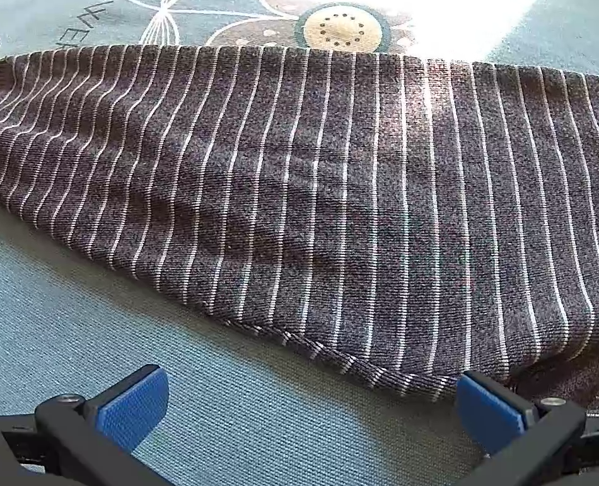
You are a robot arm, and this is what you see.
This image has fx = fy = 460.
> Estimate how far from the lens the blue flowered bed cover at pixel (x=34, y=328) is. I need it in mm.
227 millimetres
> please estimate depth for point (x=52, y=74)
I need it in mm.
293 millimetres
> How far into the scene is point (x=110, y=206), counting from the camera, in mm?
243 millimetres
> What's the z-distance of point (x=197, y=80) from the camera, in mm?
276 millimetres
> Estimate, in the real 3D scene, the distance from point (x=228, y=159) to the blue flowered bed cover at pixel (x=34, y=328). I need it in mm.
142 millimetres
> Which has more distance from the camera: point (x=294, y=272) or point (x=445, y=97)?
Point (x=445, y=97)
